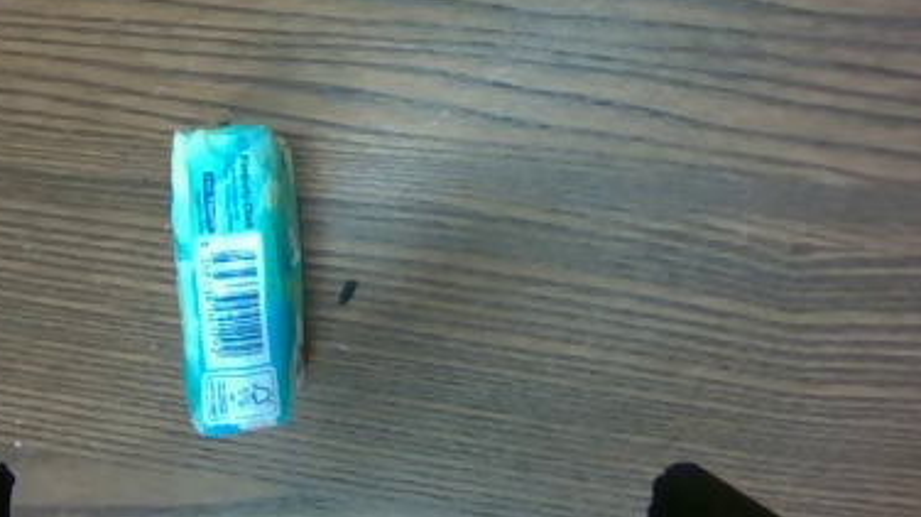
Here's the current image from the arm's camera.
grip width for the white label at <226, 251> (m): 0.015
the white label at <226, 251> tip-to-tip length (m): 0.032
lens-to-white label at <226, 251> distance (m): 0.191
